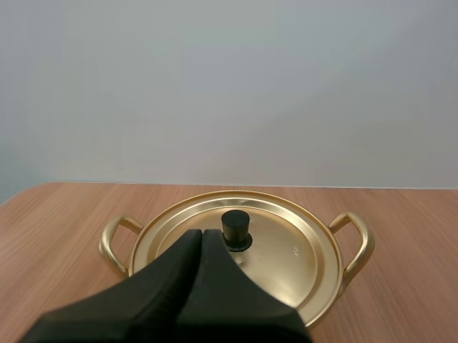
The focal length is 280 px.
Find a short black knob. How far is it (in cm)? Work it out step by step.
Position in the image: (236, 219)
Edges: (234, 210), (239, 251)
Apparent size = sqrt((239 - 234)**2 + (251 - 210)**2) = 41 px
Physical size ~ 3.2 cm
Distance from the camera = focal length * physical size / apparent size = 280 * 3.2 / 41 = 21.9 cm
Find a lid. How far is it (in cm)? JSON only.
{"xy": [291, 259], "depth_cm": 22.0}
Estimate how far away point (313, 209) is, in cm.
38.9
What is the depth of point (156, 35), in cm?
34.4
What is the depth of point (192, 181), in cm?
45.4
